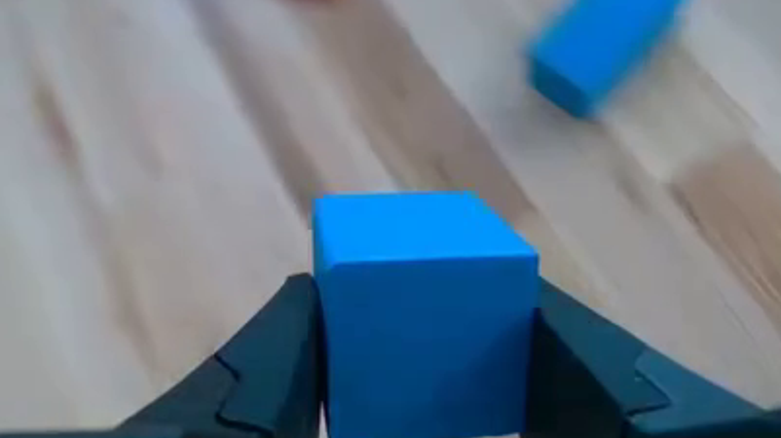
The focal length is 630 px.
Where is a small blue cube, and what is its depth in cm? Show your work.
Location: (421, 314)
Opposite edges: (324, 322), (536, 309)
Apparent size = √((536 - 324)² + (322 - 309)²) = 212 px
Real size ≈ 3.0 cm
Depth = focal length × real size / apparent size = 630 × 3.0 / 212 = 8.9 cm
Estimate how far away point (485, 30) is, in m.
0.29
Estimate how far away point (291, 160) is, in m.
0.30
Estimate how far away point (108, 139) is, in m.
0.33
